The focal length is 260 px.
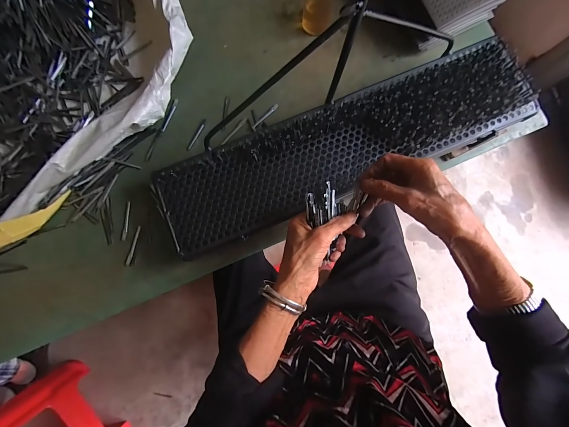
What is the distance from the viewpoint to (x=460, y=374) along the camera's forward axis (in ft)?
3.27

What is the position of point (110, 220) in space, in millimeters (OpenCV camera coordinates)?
(-307, 12, 454)

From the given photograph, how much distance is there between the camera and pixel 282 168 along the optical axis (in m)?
0.40

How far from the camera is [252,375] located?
296 mm

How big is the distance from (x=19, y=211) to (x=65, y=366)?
84.5cm

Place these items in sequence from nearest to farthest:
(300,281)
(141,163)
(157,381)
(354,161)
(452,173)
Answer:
(300,281) → (354,161) → (141,163) → (157,381) → (452,173)

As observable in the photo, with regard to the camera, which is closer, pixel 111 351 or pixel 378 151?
pixel 378 151

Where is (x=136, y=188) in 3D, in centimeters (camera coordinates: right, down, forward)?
(-26.6, -4.4, 46.2)

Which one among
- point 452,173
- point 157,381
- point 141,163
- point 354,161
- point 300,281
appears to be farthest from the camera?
point 452,173

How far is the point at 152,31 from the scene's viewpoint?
1.611 ft

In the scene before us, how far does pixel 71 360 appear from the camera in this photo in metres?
0.97

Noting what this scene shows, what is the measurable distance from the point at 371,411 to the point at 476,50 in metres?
0.54

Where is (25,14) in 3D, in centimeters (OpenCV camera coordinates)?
(-46.1, -35.3, 45.7)

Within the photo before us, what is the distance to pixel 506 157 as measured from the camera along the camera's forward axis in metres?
1.16

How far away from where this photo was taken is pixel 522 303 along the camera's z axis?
29.0 cm

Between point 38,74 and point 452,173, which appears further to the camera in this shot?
point 452,173

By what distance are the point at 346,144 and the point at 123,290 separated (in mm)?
446

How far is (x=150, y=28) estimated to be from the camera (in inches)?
19.42

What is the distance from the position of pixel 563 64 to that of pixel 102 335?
83.32 inches

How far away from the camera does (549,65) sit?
3.532 ft

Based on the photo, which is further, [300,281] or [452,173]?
[452,173]

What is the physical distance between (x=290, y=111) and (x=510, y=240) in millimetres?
1137

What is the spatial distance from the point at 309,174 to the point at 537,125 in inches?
17.96
